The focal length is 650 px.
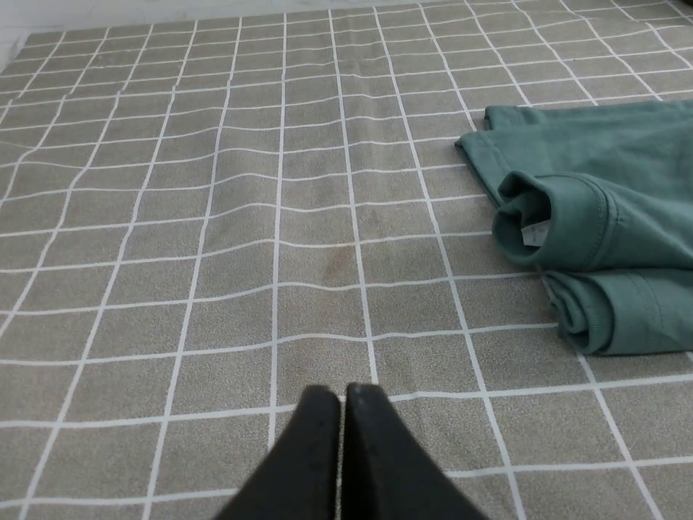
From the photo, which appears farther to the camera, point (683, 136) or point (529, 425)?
point (683, 136)

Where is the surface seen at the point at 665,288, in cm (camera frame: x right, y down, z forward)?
(14.1, 1.3, 29.3)

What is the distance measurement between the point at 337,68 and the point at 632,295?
14.99 inches

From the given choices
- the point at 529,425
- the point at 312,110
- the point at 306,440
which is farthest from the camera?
the point at 312,110

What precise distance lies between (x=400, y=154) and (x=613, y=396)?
9.35 inches

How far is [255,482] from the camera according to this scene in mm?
81

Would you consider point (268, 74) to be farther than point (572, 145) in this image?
Yes

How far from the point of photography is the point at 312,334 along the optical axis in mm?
323

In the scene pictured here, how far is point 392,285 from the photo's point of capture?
1.160 feet

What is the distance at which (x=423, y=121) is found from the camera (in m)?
0.501

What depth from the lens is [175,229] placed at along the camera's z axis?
1.338 feet

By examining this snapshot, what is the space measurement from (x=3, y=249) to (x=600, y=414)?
1.150 ft

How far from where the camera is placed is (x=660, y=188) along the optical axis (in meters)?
0.364

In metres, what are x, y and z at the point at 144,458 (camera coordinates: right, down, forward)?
(-0.086, 0.085, 0.275)

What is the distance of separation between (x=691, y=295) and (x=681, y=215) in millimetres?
43

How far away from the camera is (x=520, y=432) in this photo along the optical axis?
274mm

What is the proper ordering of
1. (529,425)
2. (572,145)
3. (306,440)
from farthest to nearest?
(572,145)
(529,425)
(306,440)

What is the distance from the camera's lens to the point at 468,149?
44.7 cm

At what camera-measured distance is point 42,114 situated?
21.82 inches

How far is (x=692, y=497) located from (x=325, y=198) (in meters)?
0.262

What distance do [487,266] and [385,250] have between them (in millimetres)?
58

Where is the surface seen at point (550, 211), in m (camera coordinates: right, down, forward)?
(0.100, -0.024, 0.322)

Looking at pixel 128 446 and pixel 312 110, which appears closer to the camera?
pixel 128 446
